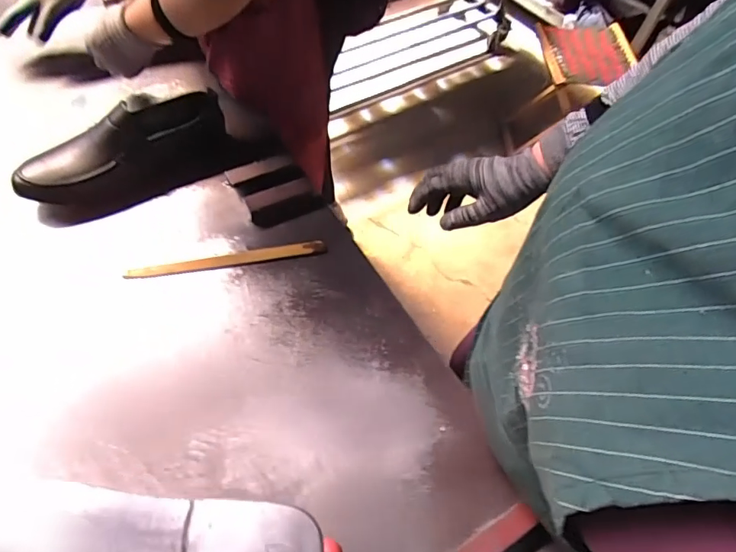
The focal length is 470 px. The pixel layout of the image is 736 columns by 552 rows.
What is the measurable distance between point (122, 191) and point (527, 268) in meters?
0.589

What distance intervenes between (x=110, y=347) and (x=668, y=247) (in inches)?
22.27

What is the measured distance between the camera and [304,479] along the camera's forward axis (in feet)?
1.628

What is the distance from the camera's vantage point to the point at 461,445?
0.536 meters

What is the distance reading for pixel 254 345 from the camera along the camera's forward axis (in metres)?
0.574

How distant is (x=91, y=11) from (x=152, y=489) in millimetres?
936

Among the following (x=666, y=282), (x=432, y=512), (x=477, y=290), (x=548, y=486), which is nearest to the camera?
(x=666, y=282)

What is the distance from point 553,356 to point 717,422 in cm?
7.9

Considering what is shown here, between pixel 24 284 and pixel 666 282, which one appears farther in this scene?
pixel 24 284

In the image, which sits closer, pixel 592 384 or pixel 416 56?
pixel 592 384

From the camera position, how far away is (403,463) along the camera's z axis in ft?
1.705

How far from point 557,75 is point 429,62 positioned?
2.176ft

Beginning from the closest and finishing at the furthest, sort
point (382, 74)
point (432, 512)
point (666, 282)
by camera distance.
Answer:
point (666, 282) → point (432, 512) → point (382, 74)

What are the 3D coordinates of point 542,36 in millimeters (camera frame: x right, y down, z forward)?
(600, -830, 1660)

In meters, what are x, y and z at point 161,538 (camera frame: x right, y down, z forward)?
(-0.138, 0.175, 0.306)

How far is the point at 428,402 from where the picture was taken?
56.1 centimetres

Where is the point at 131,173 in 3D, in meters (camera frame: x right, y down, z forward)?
(-0.338, -0.146, 0.652)

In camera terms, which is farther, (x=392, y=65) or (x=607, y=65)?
(x=392, y=65)

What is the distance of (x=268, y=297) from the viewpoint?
605mm

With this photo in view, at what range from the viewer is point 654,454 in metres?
0.179

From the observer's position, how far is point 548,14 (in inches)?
88.68

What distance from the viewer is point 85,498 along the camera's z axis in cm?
30.8

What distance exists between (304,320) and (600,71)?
153.0 centimetres
